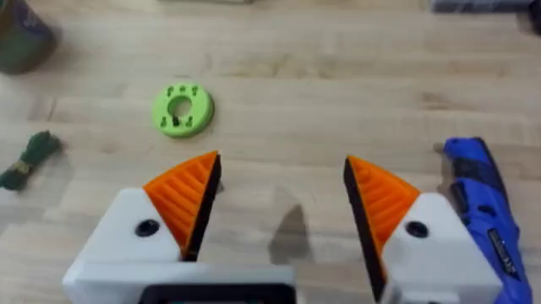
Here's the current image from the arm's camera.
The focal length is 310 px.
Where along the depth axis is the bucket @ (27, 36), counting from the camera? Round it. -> 20 in.
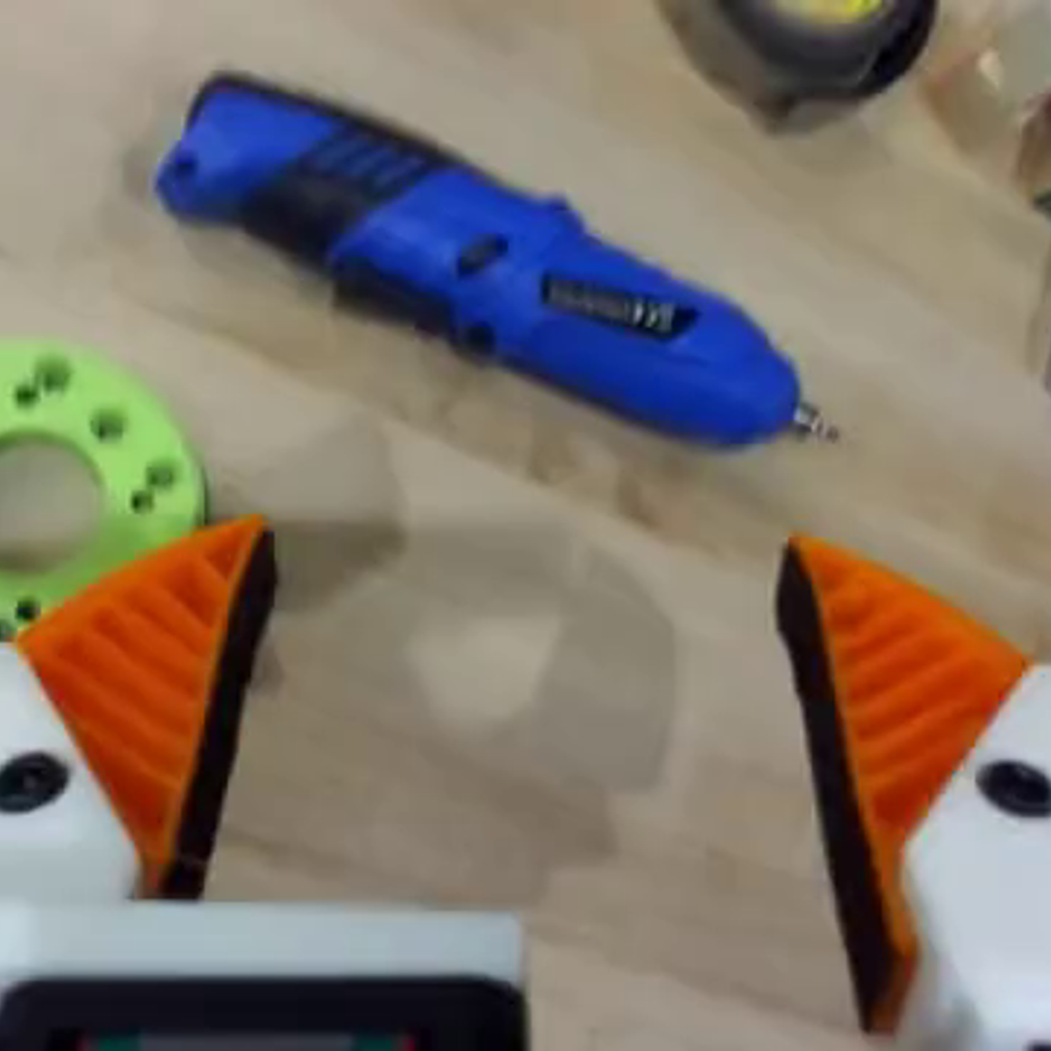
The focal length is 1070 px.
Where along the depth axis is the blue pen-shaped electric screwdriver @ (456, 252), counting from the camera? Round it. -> 12 in.
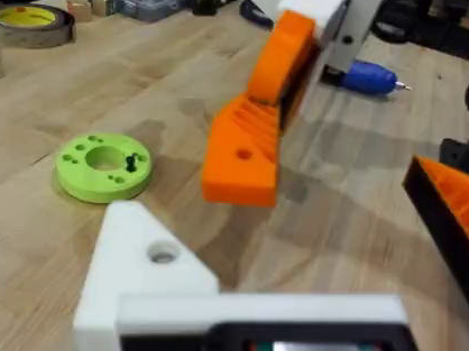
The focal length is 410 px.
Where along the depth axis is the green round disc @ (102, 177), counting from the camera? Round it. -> 15 in.
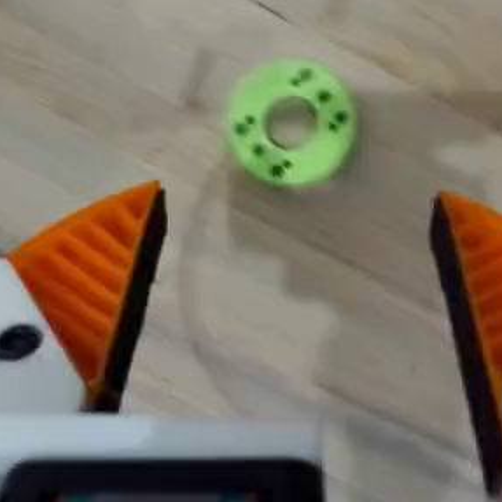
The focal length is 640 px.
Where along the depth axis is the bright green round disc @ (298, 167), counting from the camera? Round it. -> 17 in.
